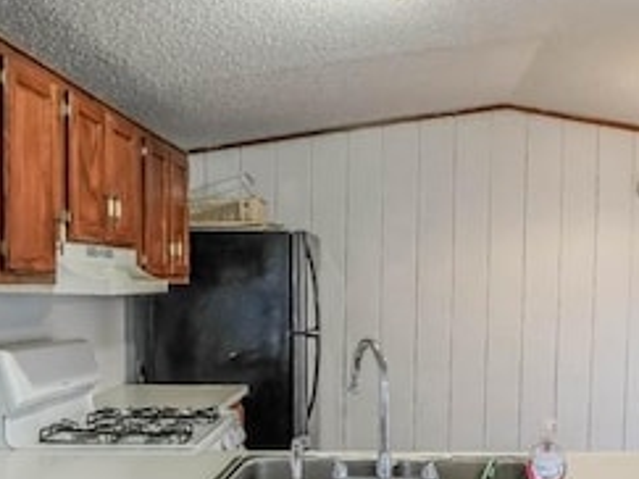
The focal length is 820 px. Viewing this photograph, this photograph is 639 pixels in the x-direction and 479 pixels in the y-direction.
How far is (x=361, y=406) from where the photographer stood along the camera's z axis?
4354mm

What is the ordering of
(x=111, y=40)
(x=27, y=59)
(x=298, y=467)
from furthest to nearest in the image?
(x=111, y=40) → (x=27, y=59) → (x=298, y=467)

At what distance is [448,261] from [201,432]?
83.9 inches

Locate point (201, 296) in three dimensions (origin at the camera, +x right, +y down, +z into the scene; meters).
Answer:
(-0.54, 0.28, 3.89)

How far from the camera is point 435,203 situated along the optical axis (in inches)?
173

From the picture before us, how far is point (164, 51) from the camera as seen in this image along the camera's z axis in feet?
9.25

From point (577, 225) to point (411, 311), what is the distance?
1015 mm

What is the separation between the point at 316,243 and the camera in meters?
4.37

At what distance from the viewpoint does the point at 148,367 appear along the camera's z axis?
3967mm

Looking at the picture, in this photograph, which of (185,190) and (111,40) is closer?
(111,40)

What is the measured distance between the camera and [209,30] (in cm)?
269

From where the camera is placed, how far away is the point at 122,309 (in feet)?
13.7

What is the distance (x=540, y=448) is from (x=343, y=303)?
266 cm

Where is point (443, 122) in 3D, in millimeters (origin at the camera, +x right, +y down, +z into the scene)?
(676, -613, 4458)

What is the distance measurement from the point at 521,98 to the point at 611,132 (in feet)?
2.01

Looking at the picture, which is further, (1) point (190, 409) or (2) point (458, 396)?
(2) point (458, 396)

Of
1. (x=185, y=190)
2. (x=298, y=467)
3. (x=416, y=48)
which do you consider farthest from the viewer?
(x=185, y=190)

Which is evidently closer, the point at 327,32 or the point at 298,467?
the point at 298,467

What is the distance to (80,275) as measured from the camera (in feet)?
8.25

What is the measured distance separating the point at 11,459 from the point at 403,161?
2718 mm

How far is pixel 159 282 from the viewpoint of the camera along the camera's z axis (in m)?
3.34

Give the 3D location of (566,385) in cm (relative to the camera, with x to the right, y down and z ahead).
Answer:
(135, 80, 431)

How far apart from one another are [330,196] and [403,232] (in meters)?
0.44
